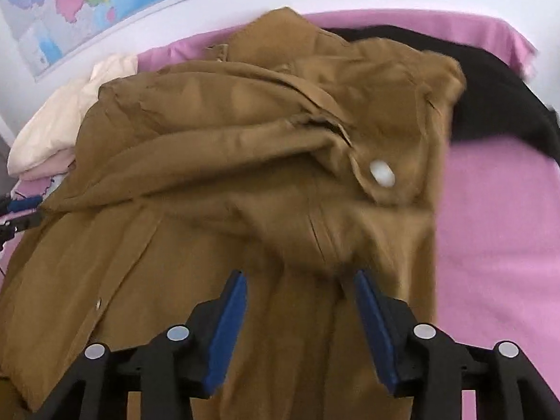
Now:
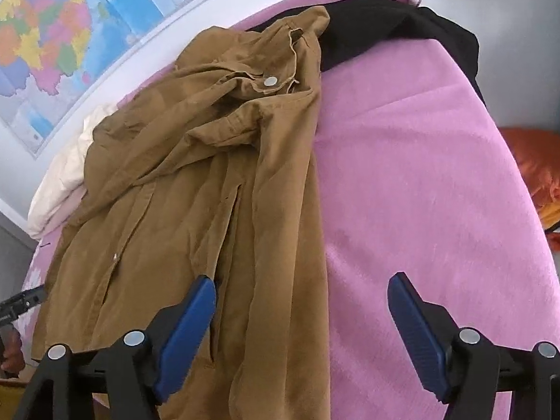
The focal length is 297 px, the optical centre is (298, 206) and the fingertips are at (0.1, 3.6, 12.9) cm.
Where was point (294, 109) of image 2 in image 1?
[412, 249]
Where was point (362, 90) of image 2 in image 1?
[475, 212]
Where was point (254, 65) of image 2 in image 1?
[345, 105]
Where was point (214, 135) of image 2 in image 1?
[282, 241]
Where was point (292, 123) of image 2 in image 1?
[409, 278]
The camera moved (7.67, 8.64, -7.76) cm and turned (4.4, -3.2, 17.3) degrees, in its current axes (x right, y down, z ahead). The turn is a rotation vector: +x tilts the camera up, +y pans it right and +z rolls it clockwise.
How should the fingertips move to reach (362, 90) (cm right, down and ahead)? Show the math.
Same point in image 1: (475, 212)
Lens distortion: too large to triangulate
Estimated depth ≈ 24.1 cm
Right of the camera ≈ 5.6 cm
Down from the camera ≈ -10.1 cm
Offset = (right, down, depth) − fingertips = (5.6, -10.1, 24.1) − (0.1, 3.6, 12.9) = (5.5, -13.7, 11.2) cm
Between the fingers? no
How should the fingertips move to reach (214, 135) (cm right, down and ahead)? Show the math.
Same point in image 1: (282, 241)
Lens distortion: small
With the camera's turn undone = (282, 241) rotated by (-4.4, 3.2, -17.3) degrees = (313, 265)
Parallax in y = 265 − 135 = 130 px
Pixels from centre = 265 − 206 = 59 px
Depth = (focal length × move down − pixels from centre × move ahead) / parallax = (297 × 8.64 − 59 × (-7.76)) / 130 = (2566.08 − (-457.84)) / 130 = 3023.92 / 130 = 23.3 cm
Right of the camera ≈ -6.9 cm
Down from the camera ≈ -5.8 cm
Offset = (right, down, depth) − fingertips = (-6.9, -5.8, 23.3) − (0.1, 3.6, 12.9) = (-7.0, -9.4, 10.4) cm
Between the fingers? no
